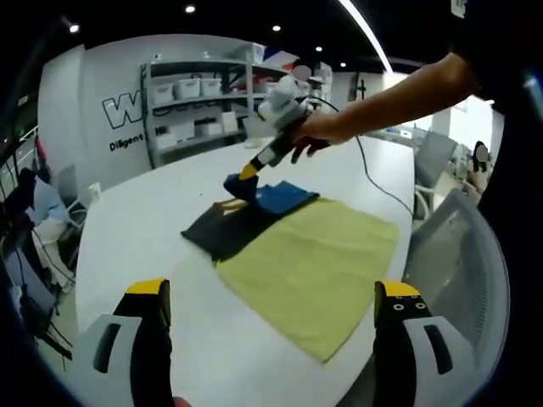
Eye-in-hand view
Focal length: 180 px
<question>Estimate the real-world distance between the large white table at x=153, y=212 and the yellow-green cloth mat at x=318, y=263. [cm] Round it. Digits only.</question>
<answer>49</answer>
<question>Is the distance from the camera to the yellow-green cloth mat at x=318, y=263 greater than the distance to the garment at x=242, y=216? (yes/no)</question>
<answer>No.</answer>
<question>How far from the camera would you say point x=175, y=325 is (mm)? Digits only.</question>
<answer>188</answer>
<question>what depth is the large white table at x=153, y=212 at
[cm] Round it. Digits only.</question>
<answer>46</answer>
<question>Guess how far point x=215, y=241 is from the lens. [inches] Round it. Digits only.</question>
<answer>14</answer>
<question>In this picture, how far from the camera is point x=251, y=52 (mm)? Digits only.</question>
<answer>2114</answer>
